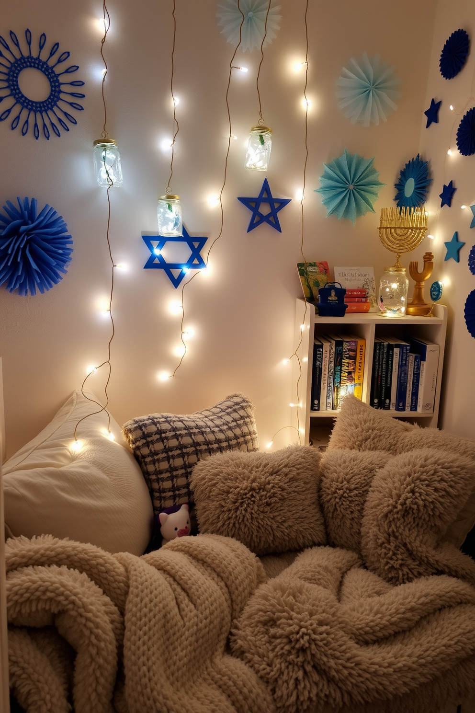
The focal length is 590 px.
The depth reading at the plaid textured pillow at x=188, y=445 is 184 centimeters.
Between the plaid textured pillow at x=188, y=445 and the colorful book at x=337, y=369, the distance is 62 centimeters.
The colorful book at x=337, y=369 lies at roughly 212 centimeters from the camera.
